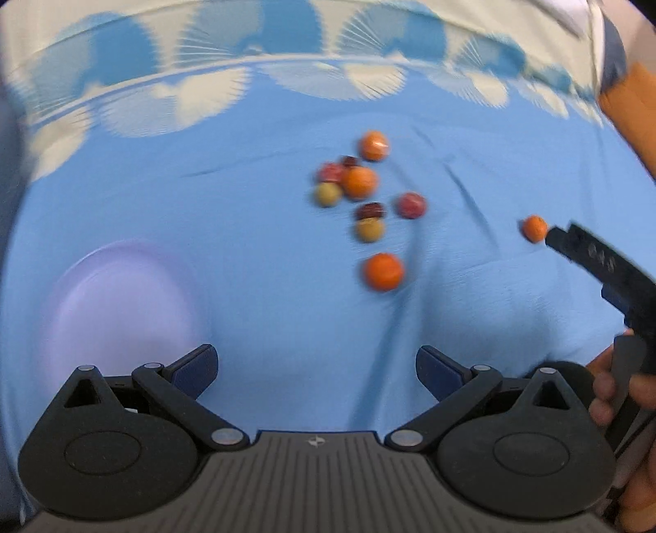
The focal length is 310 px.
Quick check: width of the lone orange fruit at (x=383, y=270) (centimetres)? ~4.0 cm
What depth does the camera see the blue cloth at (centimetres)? ~31.6 cm
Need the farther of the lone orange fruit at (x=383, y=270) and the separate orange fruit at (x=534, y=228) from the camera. The separate orange fruit
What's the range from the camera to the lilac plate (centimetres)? ~25.4 cm
